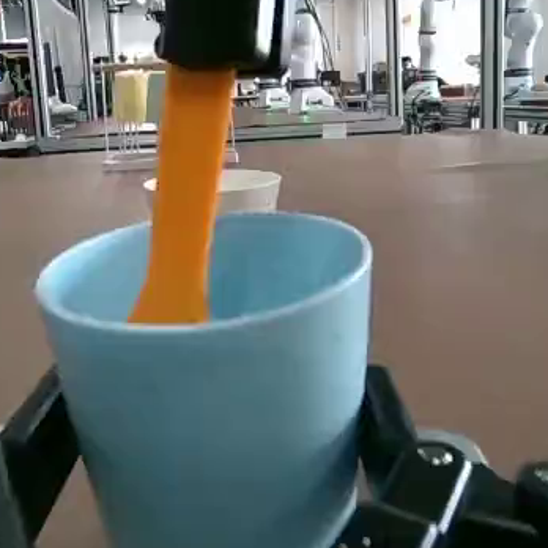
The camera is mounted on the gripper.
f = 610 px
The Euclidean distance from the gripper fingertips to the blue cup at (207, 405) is 53 millimetres.
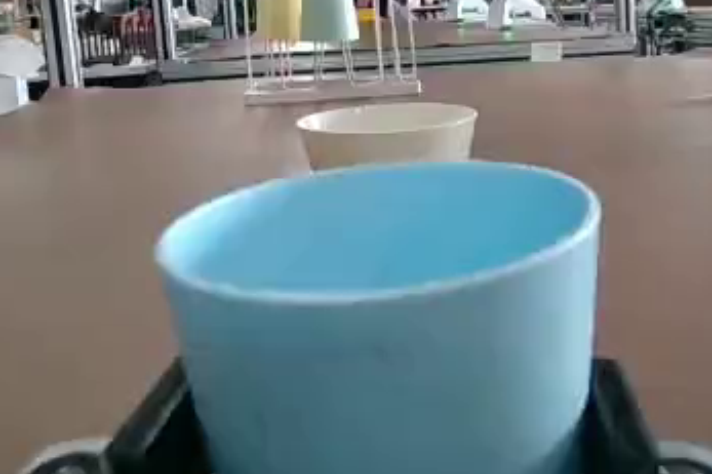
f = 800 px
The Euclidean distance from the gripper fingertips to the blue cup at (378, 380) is 56 millimetres.
